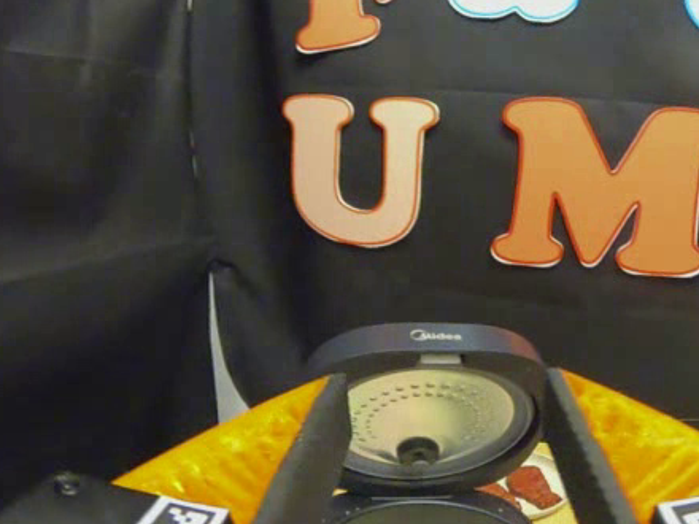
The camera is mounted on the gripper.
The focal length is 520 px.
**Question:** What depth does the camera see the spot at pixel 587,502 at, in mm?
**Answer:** 94 mm.

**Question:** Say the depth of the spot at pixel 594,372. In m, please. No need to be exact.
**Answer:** 0.80 m or so.

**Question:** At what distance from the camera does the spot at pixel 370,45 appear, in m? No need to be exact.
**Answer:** It's about 0.85 m away.

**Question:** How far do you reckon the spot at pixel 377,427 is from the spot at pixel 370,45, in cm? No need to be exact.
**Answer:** About 73 cm, straight-line.

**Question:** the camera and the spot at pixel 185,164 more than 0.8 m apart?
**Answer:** yep

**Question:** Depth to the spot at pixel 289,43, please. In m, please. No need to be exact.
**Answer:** Looks like 0.95 m.

